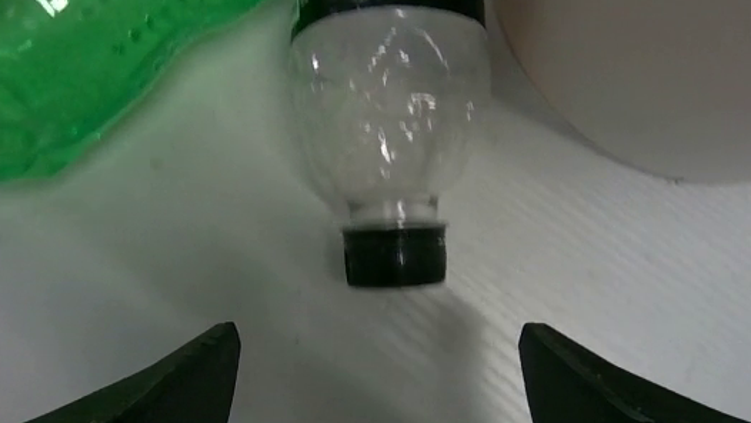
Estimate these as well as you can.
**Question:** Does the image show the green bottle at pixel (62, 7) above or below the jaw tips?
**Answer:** above

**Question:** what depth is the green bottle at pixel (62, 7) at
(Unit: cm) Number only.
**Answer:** 15.1

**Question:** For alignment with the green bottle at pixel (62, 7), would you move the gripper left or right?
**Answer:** left

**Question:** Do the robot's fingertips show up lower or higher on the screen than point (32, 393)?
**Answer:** higher

